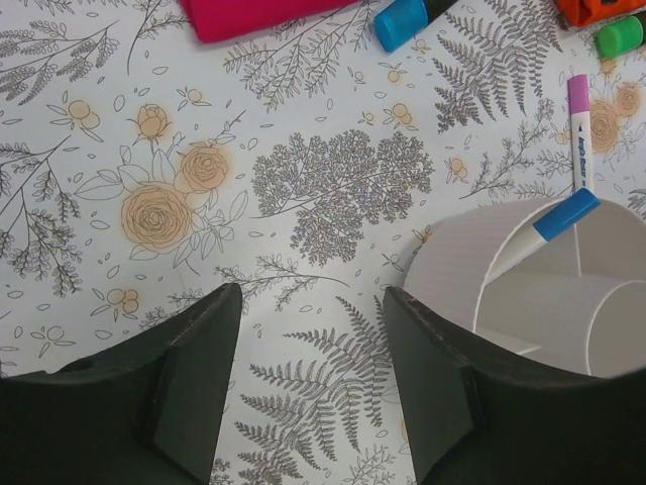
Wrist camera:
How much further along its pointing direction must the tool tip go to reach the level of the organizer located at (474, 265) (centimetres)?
About 3.9 cm.

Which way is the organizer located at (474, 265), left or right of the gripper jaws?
Right.

